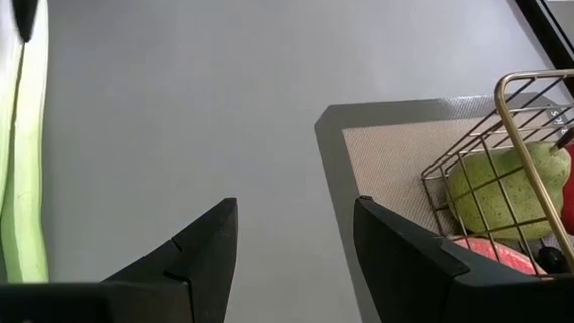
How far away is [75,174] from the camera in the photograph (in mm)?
238

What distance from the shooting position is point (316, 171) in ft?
0.933

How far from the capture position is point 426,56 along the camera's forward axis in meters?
0.365

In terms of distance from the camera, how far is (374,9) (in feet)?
1.230

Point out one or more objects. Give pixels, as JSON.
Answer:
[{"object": "green pear", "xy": [500, 186]}, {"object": "wire-mesh basket", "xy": [515, 142]}]

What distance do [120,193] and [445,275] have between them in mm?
237

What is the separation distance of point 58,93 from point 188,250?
0.862ft

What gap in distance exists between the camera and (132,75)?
27.8 cm

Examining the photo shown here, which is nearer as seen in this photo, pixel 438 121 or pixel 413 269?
pixel 413 269

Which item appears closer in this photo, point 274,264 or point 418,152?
point 274,264

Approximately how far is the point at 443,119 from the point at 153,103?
280 millimetres

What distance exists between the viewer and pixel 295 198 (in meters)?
0.271

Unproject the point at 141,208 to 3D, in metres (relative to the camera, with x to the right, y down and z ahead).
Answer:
(-0.109, 0.035, 0.240)

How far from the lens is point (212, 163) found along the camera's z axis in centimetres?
26.5

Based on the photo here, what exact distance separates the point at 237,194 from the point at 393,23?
0.876 feet

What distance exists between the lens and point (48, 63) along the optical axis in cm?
26.5

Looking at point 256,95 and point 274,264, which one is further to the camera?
point 256,95

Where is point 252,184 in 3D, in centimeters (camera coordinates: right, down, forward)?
(-2.9, 1.8, 26.7)
